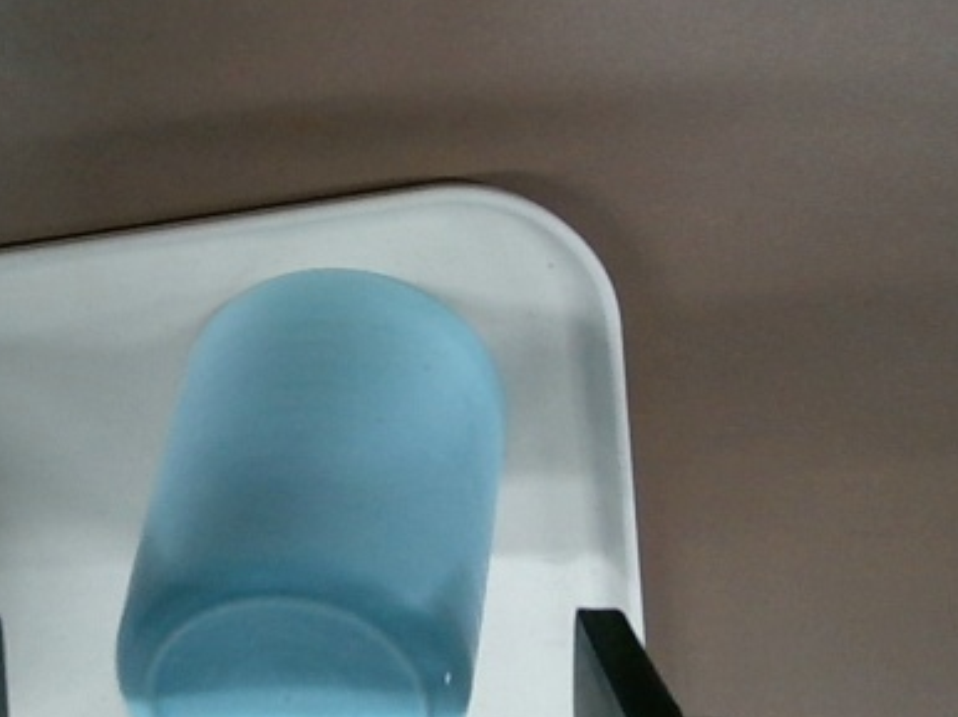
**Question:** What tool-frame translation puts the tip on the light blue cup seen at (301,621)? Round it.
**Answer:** 0 centimetres right, 1 centimetre up, 3 centimetres back.

